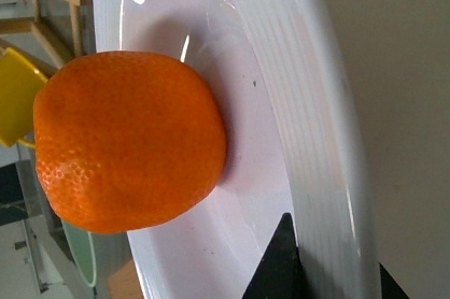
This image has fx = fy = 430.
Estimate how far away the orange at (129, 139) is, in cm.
14.5
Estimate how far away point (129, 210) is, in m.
0.143
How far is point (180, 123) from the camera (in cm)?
14.8
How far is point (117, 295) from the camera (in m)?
0.488
